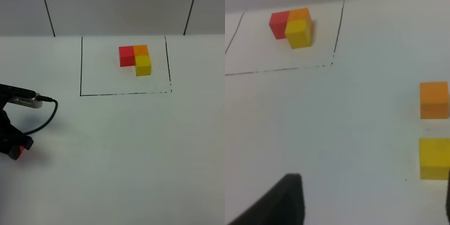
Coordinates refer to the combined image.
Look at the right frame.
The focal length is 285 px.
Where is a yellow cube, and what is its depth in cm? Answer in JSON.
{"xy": [437, 158], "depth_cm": 35.2}
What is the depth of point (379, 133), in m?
0.434
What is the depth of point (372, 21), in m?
0.624
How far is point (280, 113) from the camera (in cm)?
48.8
